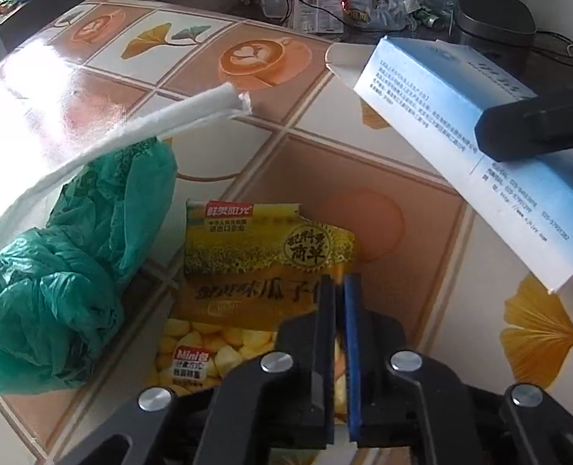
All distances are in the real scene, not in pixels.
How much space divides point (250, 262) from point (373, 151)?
88mm

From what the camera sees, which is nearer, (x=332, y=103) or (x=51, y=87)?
(x=332, y=103)

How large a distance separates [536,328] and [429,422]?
9.7cm

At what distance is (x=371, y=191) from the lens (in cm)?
16.9

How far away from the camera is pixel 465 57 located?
0.15 metres

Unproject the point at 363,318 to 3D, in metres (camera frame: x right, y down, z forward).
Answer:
(0.019, 0.022, 0.093)

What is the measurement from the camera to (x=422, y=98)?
13.6 centimetres

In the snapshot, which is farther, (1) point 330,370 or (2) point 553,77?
(2) point 553,77

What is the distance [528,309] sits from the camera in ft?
0.42

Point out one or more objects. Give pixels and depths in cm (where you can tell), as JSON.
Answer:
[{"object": "crumpled green plastic bag", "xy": [43, 292], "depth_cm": 10.2}, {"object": "yellow snack packet", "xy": [245, 275], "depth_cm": 13.3}, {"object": "patterned table", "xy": [94, 99], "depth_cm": 23.4}, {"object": "dark cooker", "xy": [496, 24], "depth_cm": 77.5}, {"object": "white tissue", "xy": [131, 136]}]

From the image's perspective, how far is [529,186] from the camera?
4.12 inches

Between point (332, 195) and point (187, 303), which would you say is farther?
point (332, 195)

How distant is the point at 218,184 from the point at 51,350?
0.355 ft

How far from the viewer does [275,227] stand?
0.457ft

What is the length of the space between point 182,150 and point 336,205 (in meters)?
0.09

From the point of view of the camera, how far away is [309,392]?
7.5 cm

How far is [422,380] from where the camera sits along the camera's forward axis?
7.1 cm

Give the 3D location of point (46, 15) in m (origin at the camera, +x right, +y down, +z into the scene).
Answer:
(-0.627, -0.511, 0.714)
